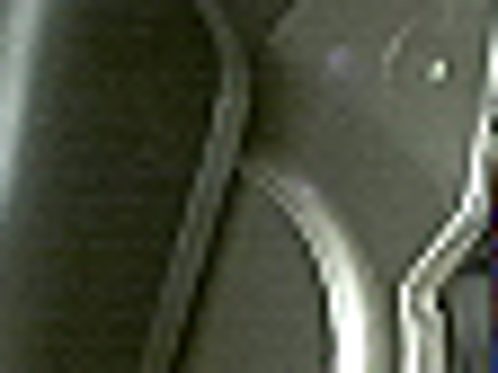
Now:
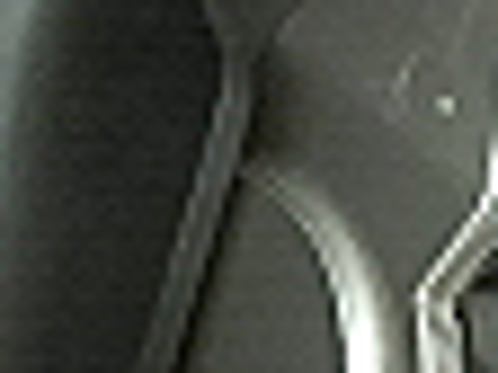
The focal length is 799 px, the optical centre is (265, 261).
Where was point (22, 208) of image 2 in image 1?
[31, 202]
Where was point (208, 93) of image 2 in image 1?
[209, 91]
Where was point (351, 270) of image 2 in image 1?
[341, 265]
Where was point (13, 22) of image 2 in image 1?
[18, 24]
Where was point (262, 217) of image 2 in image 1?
[258, 211]
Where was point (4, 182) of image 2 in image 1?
[14, 177]
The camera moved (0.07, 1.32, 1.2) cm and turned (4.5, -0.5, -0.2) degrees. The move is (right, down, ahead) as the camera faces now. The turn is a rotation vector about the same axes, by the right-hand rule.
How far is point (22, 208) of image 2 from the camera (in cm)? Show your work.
Same point in image 1: (31, 202)
Lens distortion: small
Corrected for the turn = (31, 202) rotated by (-4.5, 0.5, 0.2) degrees = (39, 264)
Disparity in y = 264 - 208 = 56 px
Pixels from centre = 264 - 261 = 3 px
Depth = (focal length × move down - pixels from centre × move ahead) / disparity = (799 × 1.32 - 3 × 1.2) / 56 = (1054.68 - 3.6) / 56 = 1051.08 / 56 = 18.8 cm
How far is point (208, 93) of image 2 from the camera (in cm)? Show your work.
Same point in image 1: (209, 91)
Lens distortion: small
Corrected for the turn = (209, 91) rotated by (-4.5, 0.5, 0.2) degrees = (217, 156)
Disparity in y = 156 - 93 = 63 px
Pixels from centre = 156 - 261 = -105 px
Depth = (focal length × move down - pixels from centre × move ahead) / disparity = (799 × 1.32 - (-105) × 1.2) / 63 = (1054.68 - (-126)) / 63 = 1180.68 / 63 = 18.7 cm
